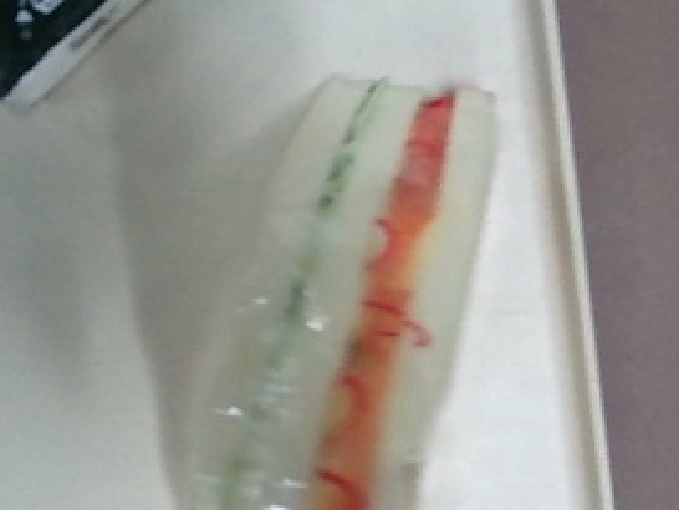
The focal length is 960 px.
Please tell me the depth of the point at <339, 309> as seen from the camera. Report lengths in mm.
218 mm
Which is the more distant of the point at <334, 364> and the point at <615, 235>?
the point at <615, 235>
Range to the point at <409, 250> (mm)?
229 mm
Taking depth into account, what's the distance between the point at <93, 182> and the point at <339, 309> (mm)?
92 mm
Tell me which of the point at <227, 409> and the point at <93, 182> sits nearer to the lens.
the point at <227, 409>
